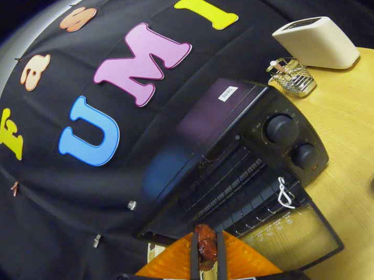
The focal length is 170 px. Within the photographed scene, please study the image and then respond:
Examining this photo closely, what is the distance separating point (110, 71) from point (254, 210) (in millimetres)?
780

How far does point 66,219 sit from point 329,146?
3.618 feet

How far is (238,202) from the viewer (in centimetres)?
29.9

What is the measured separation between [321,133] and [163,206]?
0.32 meters

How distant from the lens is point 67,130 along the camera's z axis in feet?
2.36

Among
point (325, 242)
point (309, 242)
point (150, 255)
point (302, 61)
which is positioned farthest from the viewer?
point (150, 255)

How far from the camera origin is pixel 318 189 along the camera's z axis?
20.5 cm

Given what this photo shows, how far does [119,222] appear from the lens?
31.10 inches

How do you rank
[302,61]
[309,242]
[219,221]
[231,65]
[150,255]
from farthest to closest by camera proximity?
1. [231,65]
2. [150,255]
3. [302,61]
4. [219,221]
5. [309,242]

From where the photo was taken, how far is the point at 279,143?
17.3 cm

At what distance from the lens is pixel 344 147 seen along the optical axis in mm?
198

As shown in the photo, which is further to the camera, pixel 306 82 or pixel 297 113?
pixel 306 82

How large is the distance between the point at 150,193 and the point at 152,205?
51mm

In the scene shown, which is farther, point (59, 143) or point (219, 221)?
point (59, 143)

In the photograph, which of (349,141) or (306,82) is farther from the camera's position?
(306,82)

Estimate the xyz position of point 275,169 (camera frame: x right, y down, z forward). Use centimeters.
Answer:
(11.6, 4.2, 20.2)

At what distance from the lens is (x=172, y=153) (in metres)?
0.30

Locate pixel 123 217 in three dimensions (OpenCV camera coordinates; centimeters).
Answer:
(-36.5, 46.4, 80.7)

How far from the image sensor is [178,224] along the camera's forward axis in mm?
317

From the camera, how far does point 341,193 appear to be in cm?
16.2

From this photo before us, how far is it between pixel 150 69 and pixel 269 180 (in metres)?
0.66

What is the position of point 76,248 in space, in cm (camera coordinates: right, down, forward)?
(-57.9, 56.6, 54.3)

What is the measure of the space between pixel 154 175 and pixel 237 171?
0.17 metres
